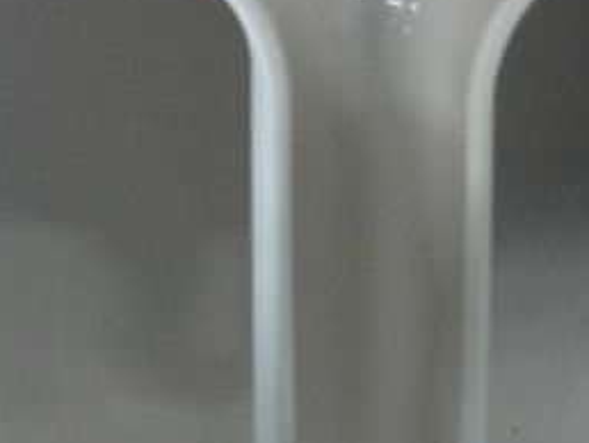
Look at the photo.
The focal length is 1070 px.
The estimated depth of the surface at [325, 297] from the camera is 15.3 cm.
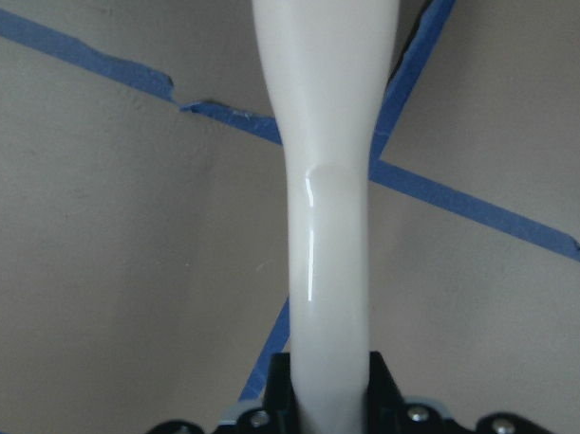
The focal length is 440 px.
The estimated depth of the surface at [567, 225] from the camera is 19.4 cm.
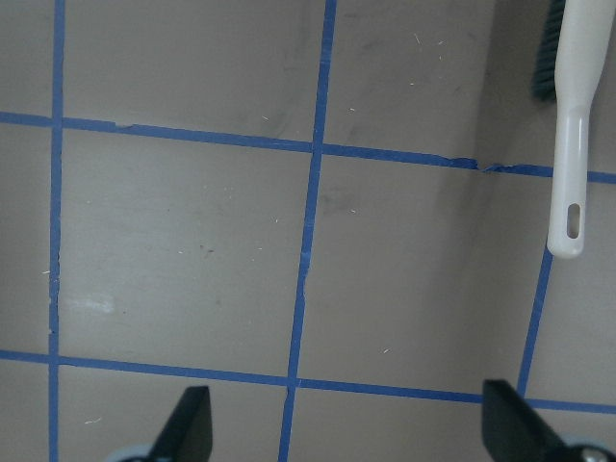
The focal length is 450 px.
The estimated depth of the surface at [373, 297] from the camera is 44.5 cm.
